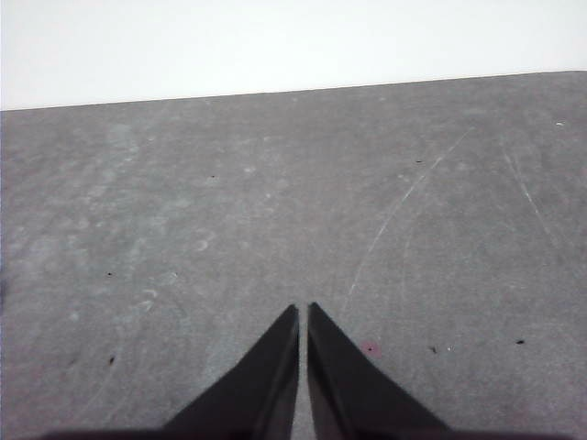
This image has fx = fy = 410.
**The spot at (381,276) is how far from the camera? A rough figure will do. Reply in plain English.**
The range from the camera to the spot at (381,276) is 0.30 meters.

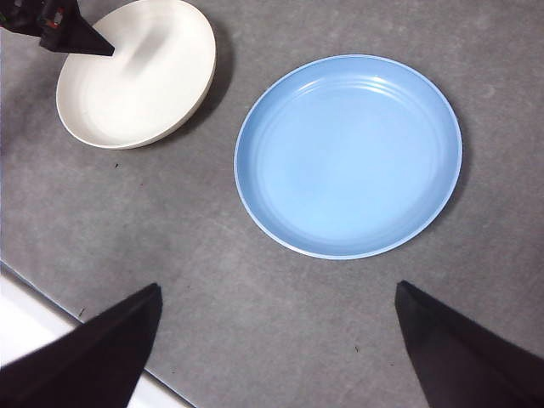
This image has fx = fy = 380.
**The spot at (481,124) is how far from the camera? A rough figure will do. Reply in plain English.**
The range from the camera to the spot at (481,124) is 0.34 meters.

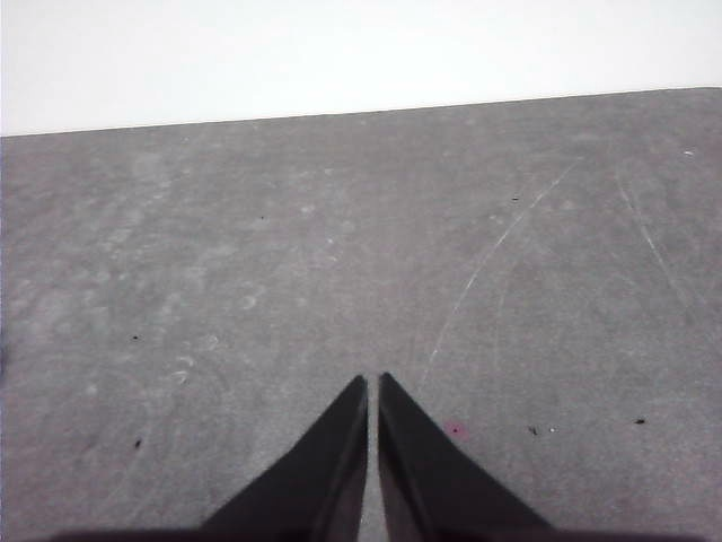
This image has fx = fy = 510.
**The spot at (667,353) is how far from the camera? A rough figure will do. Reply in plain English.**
The range from the camera to the spot at (667,353) is 0.29 meters.

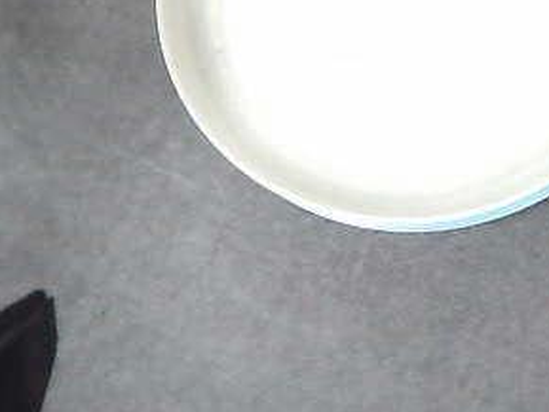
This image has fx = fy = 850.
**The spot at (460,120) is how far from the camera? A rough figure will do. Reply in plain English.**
The range from the camera to the spot at (460,120) is 0.34 meters.

